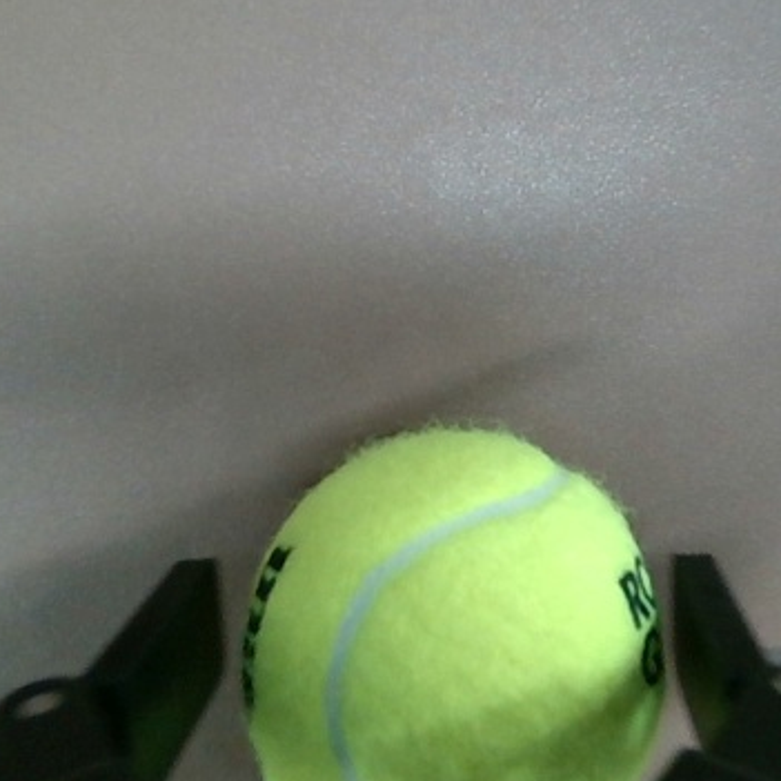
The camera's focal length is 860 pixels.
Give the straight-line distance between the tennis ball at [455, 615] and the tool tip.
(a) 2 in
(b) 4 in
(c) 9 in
(a) 2 in

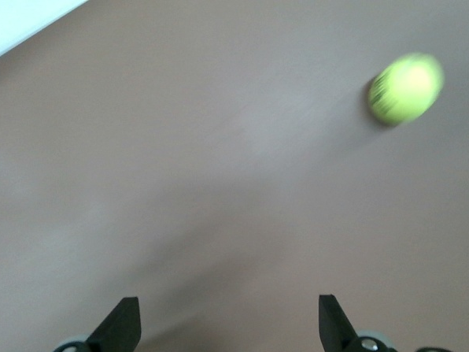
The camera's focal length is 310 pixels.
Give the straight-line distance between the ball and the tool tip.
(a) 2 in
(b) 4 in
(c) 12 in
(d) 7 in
(c) 12 in

